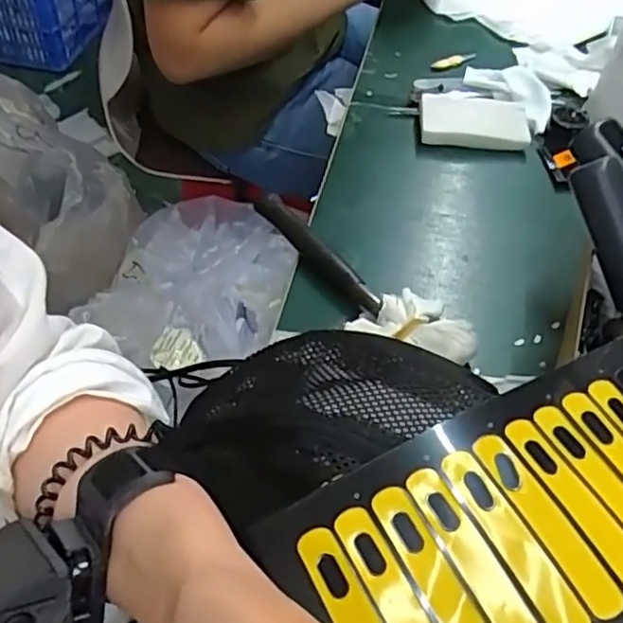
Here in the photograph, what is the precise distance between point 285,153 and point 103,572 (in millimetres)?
700

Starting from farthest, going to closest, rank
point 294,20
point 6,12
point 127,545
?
1. point 6,12
2. point 294,20
3. point 127,545

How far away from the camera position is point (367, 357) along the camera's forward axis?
413 millimetres

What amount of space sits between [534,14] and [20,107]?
796 millimetres

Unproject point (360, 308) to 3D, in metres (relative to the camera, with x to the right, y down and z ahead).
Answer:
(0.037, -0.002, 0.478)

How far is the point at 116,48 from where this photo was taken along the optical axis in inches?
32.73

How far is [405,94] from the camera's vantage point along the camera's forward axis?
2.194 ft

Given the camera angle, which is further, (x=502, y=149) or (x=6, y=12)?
(x=6, y=12)

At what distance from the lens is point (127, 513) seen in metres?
0.251

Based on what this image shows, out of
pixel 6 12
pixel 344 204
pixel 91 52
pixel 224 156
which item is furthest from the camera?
pixel 91 52

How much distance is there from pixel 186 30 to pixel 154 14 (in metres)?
0.036

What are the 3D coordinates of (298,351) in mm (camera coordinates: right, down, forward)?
(-8, 27, 424)

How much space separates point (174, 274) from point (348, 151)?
1.087 feet

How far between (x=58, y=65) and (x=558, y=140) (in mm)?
1678

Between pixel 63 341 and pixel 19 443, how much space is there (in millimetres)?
61

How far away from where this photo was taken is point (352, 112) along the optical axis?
0.637 m

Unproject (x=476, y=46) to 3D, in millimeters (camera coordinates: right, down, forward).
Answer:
(186, -298, 718)

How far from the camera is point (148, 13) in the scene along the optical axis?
27.41 inches

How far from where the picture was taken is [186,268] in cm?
84.3

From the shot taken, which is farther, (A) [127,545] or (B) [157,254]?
(B) [157,254]

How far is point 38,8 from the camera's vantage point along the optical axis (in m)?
1.734

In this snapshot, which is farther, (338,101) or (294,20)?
(294,20)

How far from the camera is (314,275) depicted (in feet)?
1.645
